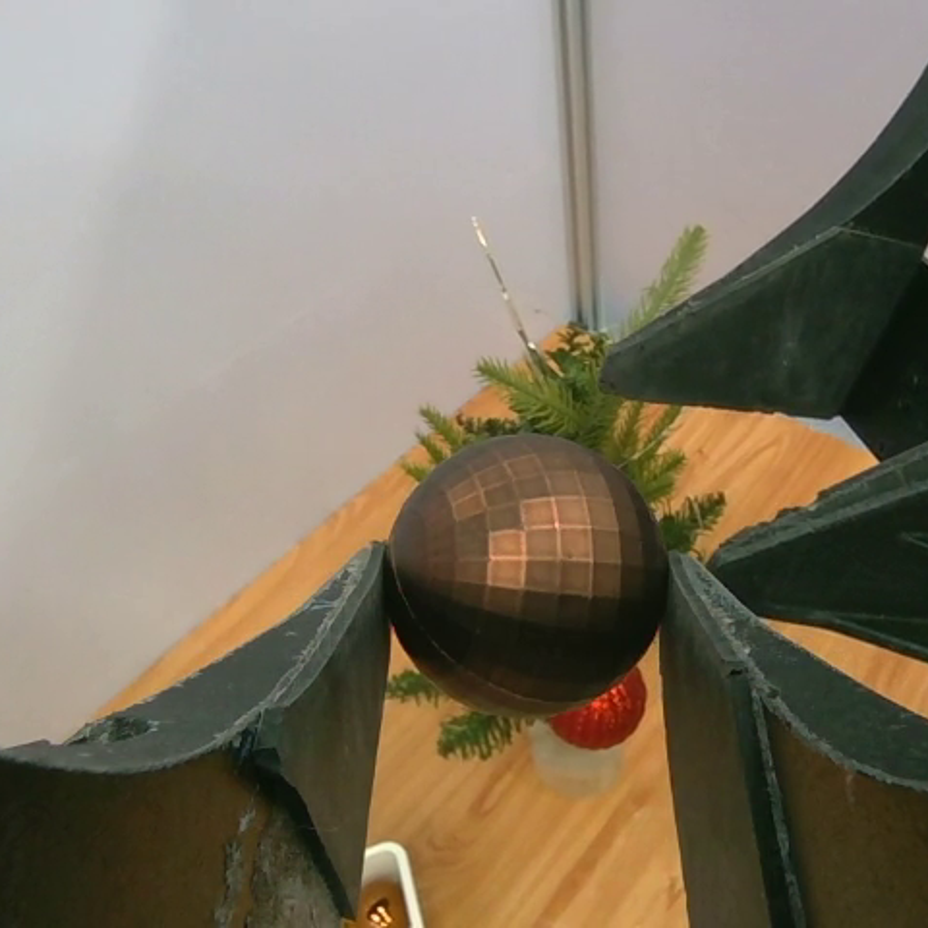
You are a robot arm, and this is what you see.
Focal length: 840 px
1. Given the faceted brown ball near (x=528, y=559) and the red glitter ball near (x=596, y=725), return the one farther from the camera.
red glitter ball
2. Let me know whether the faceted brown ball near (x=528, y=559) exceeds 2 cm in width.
Yep.
